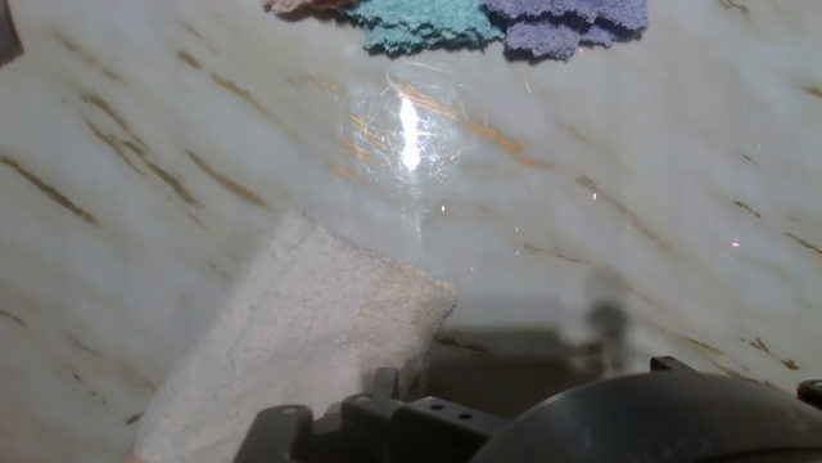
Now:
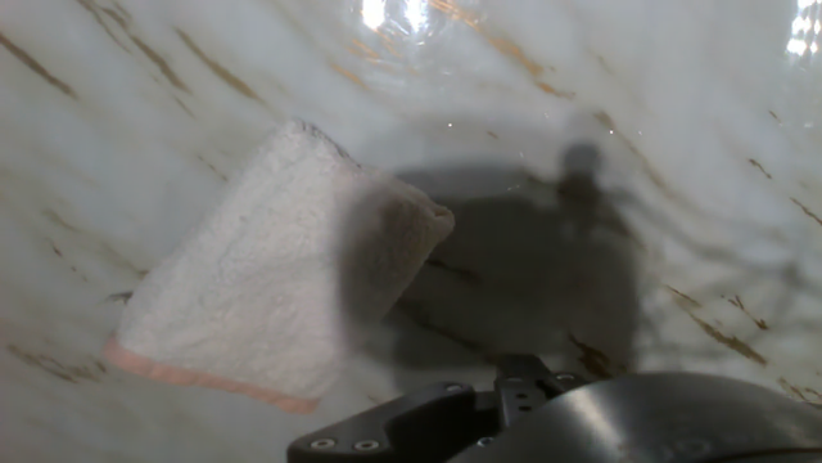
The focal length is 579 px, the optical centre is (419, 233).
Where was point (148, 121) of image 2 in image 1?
[162, 238]
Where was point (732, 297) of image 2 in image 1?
[753, 340]
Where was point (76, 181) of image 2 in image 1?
[96, 303]
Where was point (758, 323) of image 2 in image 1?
[786, 363]
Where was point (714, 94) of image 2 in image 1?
[685, 147]
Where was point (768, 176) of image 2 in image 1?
[757, 216]
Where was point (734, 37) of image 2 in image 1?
[690, 95]
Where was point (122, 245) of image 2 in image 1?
[140, 361]
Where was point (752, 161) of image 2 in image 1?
[737, 203]
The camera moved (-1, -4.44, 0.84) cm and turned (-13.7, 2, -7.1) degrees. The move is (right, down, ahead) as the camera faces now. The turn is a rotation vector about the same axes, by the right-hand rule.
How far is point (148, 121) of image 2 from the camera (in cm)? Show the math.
Match in image 1: (162, 238)
Lens distortion: small
With the camera's turn undone = (162, 238) rotated by (13.7, -2, 7.1) degrees = (138, 61)
Parallax in y = 61 - 121 = -60 px
Pixels from centre = 61 - 233 = -172 px
Depth = (focal length × move down - pixels from centre × move ahead) / parallax = (579 × (-4.44) - (-172) × 0.84) / (-60) = (-2570.76 - (-144.48)) / (-60) = -2426.28 / (-60) = 40.4 cm
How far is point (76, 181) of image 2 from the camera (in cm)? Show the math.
Match in image 1: (96, 303)
Lens distortion: small
With the camera's turn undone = (96, 303) rotated by (13.7, -2, 7.1) degrees = (68, 121)
Parallax in y = 121 - 181 = -60 px
Pixels from centre = 121 - 233 = -112 px
Depth = (focal length × move down - pixels from centre × move ahead) / parallax = (579 × (-4.44) - (-112) × 0.84) / (-60) = (-2570.76 - (-94.08)) / (-60) = -2476.68 / (-60) = 41.3 cm
